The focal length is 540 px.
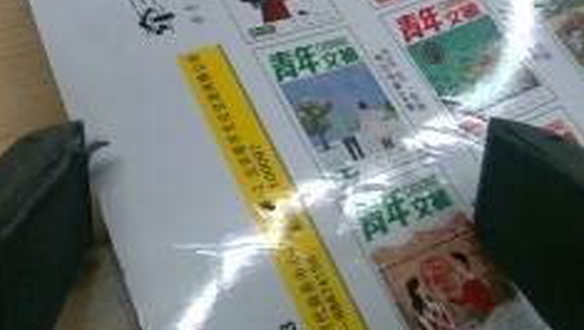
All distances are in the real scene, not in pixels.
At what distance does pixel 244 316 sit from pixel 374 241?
3.0 cm

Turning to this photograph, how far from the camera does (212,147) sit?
10.0 cm

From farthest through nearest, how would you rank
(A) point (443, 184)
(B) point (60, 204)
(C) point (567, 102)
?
(C) point (567, 102), (A) point (443, 184), (B) point (60, 204)

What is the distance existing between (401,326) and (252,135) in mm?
45

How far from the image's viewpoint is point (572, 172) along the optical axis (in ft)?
0.249

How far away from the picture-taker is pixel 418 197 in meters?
0.100

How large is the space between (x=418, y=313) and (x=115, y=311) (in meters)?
0.057

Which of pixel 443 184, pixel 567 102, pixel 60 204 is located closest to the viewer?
pixel 60 204

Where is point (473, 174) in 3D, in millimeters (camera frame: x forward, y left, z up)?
(104, -33, -2)

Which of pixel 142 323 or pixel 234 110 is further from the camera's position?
pixel 234 110

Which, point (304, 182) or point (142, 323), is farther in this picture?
point (304, 182)

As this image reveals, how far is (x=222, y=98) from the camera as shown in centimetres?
11.0

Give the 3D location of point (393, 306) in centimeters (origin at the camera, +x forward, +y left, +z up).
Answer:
(10.3, -1.8, -2.5)

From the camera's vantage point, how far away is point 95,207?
9.6cm

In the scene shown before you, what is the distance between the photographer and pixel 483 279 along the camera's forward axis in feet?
0.316

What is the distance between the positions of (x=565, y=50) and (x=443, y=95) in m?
0.036

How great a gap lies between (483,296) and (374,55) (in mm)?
57

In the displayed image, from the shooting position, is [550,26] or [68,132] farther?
[550,26]

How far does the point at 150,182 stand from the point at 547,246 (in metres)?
0.061

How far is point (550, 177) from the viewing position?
3.09 inches

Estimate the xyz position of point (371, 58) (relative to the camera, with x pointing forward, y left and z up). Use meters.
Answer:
(0.125, -0.018, 0.025)

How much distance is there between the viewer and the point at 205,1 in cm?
11.3

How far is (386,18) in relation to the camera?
13.1 centimetres
